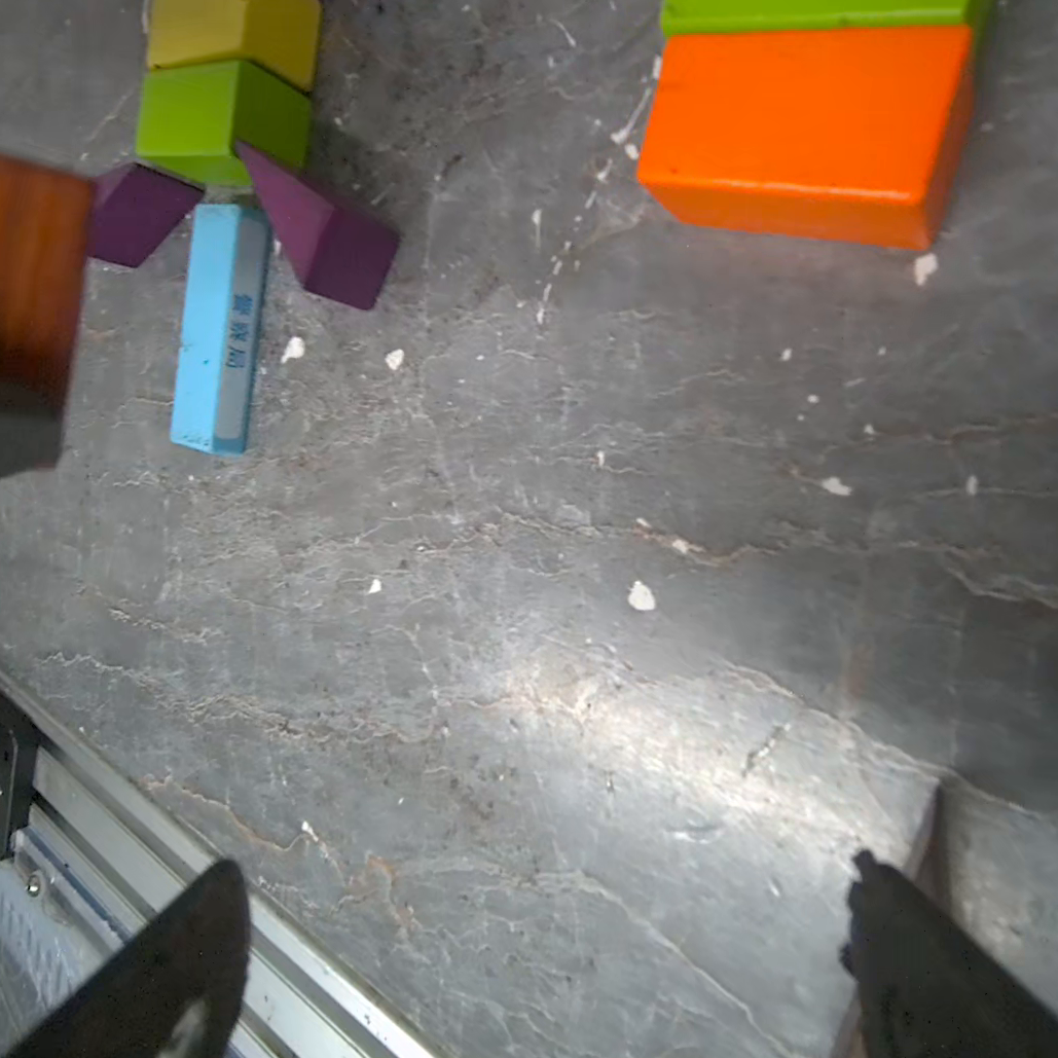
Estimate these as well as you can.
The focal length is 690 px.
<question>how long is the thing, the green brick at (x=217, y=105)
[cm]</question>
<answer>The real-world length of the green brick at (x=217, y=105) comes to approximately 6.5 centimeters.</answer>
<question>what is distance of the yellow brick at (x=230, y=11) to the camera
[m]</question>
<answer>From where the picture was taken, the yellow brick at (x=230, y=11) is about 0.228 meters away.</answer>
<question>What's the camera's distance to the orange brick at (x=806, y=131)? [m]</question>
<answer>The depth of the orange brick at (x=806, y=131) is 0.134 meters.</answer>
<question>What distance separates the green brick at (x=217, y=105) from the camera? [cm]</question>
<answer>Measured from the camera, the green brick at (x=217, y=105) is 23.2 centimeters away.</answer>
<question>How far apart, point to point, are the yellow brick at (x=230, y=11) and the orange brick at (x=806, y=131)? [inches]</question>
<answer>A string stretched from the yellow brick at (x=230, y=11) to the orange brick at (x=806, y=131) would measure 7.9 inches.</answer>
